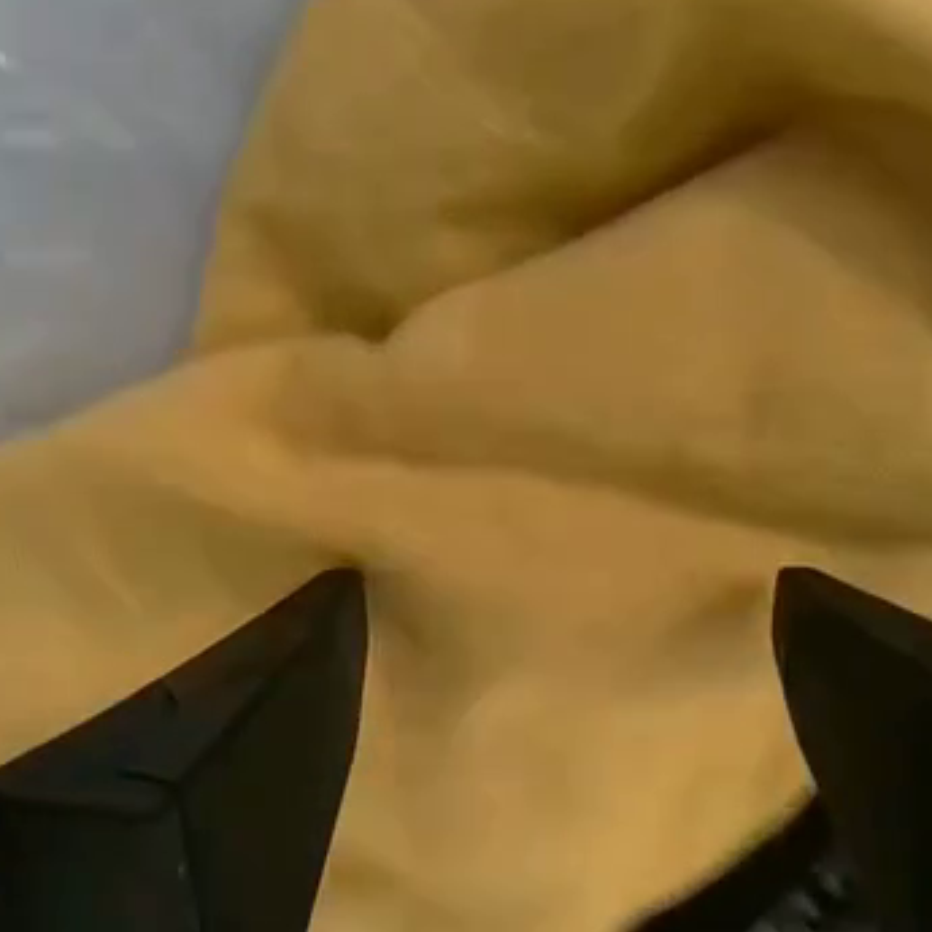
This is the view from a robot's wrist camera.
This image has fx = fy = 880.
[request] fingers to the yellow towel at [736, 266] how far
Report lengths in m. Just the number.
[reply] 0.048
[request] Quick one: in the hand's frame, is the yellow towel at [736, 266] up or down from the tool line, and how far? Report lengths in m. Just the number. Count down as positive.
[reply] -0.039
